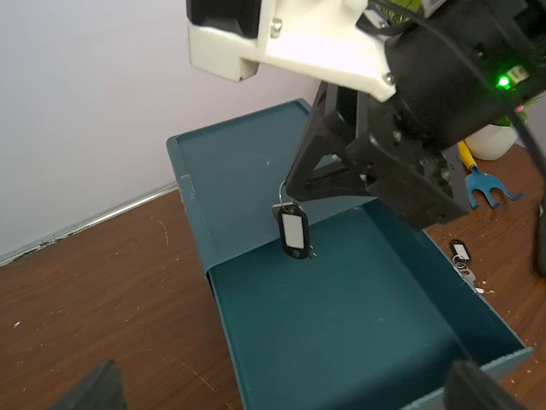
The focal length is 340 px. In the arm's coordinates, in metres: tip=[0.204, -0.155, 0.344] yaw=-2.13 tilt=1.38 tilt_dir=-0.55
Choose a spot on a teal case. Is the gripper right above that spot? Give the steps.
Teal case: at (237, 171)
Where the gripper would land: below the picture
Error right in the picture ≈ -0.051 m
Error up in the picture ≈ 0.224 m
Picture right, in the arm's axes = (cos(yaw), sin(yaw)) = (cos(-2.13), sin(-2.13)) = (-0.531, -0.848)
Picture up, in the arm's axes = (-sin(yaw), cos(yaw)) = (0.848, -0.531)
Move = error right × picture right + error up × picture up = -0.051 × (-0.531, -0.848) + 0.224 × (0.848, -0.531) = (0.217, -0.076) m
Goal = tip + move = (0.204, -0.155) + (0.217, -0.076) = (0.421, -0.231) m
Length of the move = √(0.217² + (-0.076)²) = 0.230 m
Lined up (within 0.02 m)? 0.230 ≥ 0.02, so no
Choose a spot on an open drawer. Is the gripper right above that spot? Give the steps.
Open drawer: at (347, 334)
Where the gripper would land: below the picture
Error right in the picture ≈ 0.046 m
Error up in the picture ≈ 0.108 m
Picture right, in the arm's axes = (cos(yaw), sin(yaw)) = (cos(-2.13), sin(-2.13)) = (-0.531, -0.848)
Picture up, in the arm's axes = (-sin(yaw), cos(yaw)) = (0.848, -0.531)
Move = error right × picture right + error up × picture up = 0.046 × (-0.531, -0.848) + 0.108 × (0.848, -0.531) = (0.067, -0.096) m
Goal = tip + move = (0.204, -0.155) + (0.067, -0.096) = (0.271, -0.251) m
Length of the move = √(0.067² + (-0.096)²) = 0.117 m
Lined up (within 0.02 m)? 0.117 ≥ 0.02, so no
